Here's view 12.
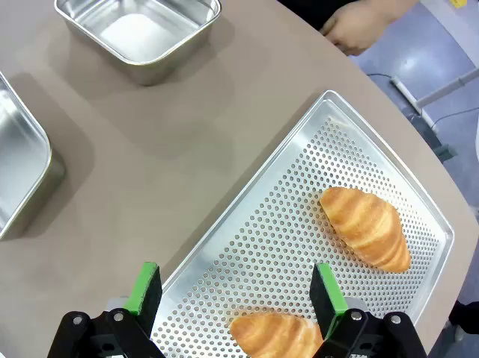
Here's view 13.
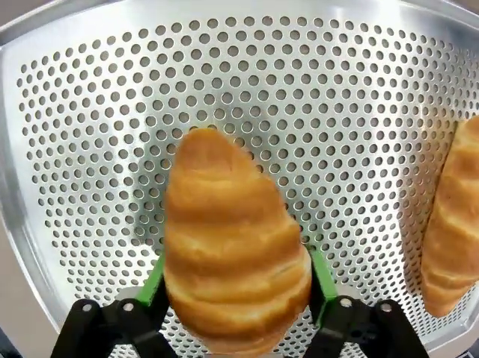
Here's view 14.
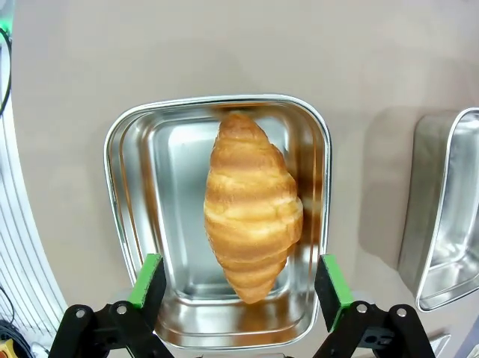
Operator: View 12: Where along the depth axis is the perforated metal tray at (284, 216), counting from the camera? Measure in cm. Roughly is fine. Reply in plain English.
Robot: The scene depth at the perforated metal tray at (284, 216) is 28 cm.
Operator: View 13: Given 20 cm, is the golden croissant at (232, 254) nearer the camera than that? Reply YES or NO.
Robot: YES.
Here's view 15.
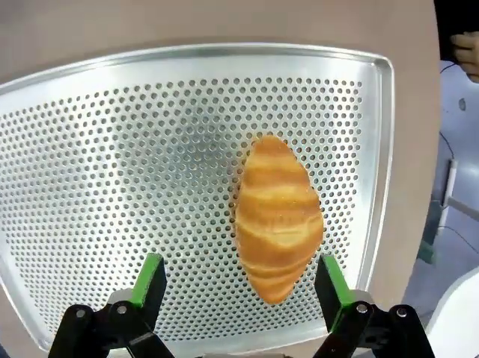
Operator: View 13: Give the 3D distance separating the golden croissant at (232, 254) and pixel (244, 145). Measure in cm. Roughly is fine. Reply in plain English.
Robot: Pixel (244, 145) lies at a distance from the golden croissant at (232, 254) of about 5 cm.
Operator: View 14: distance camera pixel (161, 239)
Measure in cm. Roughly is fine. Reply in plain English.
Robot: The distance between the lens and pixel (161, 239) is 21 cm.
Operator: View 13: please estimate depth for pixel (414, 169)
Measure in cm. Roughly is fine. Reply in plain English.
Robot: The camera is separated from pixel (414, 169) by 14 cm.
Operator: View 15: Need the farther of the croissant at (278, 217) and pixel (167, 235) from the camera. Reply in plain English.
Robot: For the croissant at (278, 217) versus pixel (167, 235), the deeper object is pixel (167, 235).
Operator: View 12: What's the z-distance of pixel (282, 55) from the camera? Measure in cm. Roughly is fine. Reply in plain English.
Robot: Pixel (282, 55) has a depth from the camera of 31 cm.
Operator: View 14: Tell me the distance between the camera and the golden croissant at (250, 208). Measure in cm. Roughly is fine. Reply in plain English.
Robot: In camera coordinates, the golden croissant at (250, 208) has a depth of 16 cm.
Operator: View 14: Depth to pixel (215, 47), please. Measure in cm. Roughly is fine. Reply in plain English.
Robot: Relative to the camera, pixel (215, 47) sits at a depth of 18 cm.
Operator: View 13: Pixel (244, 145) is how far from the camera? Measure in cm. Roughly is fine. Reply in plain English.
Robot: From where the picture was taken, pixel (244, 145) is about 12 cm away.
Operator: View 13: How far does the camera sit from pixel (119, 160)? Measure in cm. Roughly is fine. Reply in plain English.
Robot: Relative to the camera, pixel (119, 160) sits at a depth of 12 cm.
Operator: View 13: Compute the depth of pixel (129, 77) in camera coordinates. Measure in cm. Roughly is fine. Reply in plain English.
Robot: The estimated depth of pixel (129, 77) from the camera is 11 cm.
